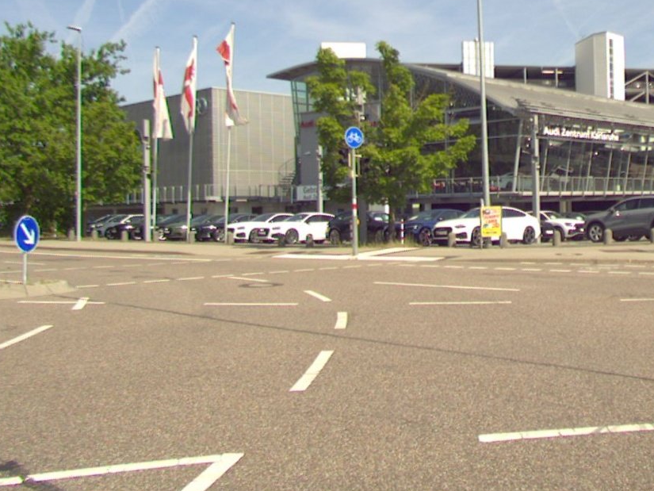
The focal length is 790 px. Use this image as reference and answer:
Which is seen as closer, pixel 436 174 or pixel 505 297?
pixel 505 297

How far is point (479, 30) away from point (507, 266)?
8.24 metres

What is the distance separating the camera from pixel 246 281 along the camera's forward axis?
53.1 ft

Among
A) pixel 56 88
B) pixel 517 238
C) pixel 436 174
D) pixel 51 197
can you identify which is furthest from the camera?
pixel 56 88

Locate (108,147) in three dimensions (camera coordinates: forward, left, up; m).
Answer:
(44.40, 11.26, 5.12)

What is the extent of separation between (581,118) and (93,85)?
96.7 feet

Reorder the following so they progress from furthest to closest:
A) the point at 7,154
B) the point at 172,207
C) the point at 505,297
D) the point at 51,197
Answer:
1. the point at 172,207
2. the point at 7,154
3. the point at 51,197
4. the point at 505,297

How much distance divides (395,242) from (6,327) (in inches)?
655

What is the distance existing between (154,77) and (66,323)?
28749mm

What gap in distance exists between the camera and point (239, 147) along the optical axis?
7125 cm

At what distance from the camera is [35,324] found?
10947 mm

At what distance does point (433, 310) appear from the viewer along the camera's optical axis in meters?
10.5

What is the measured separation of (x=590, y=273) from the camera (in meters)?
16.2

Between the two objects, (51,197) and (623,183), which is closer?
(51,197)

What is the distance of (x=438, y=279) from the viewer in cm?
1574

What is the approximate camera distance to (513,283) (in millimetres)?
14304

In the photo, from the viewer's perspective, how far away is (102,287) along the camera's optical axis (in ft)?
52.4

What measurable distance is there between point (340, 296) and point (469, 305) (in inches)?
105

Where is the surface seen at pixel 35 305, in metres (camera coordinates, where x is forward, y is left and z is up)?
(13.00, 4.27, -0.84)

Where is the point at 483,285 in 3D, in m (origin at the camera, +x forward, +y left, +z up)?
(14.13, -2.84, -0.71)

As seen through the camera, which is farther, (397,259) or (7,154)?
(7,154)

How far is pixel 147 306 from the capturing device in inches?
482

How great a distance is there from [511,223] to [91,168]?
84.8 feet
